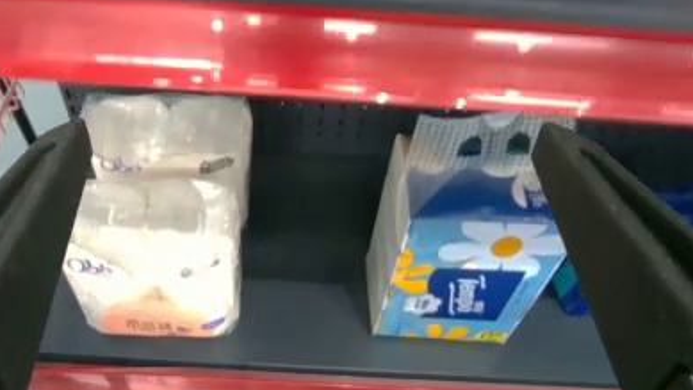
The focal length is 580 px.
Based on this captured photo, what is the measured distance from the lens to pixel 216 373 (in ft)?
1.862

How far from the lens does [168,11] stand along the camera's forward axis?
23.6 cm

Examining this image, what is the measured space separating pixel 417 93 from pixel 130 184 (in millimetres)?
335

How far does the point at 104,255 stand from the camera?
466mm

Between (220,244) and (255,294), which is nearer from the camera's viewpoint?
(220,244)

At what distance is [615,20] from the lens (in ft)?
0.866

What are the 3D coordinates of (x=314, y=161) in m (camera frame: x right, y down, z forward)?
(-0.043, -0.043, 0.736)

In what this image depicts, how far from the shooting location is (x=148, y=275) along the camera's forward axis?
0.484 m

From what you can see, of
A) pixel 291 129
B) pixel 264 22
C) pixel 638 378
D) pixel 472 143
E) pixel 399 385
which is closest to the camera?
pixel 638 378

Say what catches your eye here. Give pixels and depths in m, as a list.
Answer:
- red edge strip [232,27]: 0.241 m
- blue tissue box [474,259]: 0.501 m

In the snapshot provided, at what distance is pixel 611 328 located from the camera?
106 mm

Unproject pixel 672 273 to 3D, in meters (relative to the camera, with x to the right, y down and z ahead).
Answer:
(0.046, 0.011, 0.092)

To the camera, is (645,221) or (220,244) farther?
(220,244)

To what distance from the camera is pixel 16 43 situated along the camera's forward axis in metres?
0.236

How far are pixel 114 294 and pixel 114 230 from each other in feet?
0.243

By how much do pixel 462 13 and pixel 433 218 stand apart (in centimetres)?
22.8

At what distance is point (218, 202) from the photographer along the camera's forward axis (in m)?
0.493

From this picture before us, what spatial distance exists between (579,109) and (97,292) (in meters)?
0.424
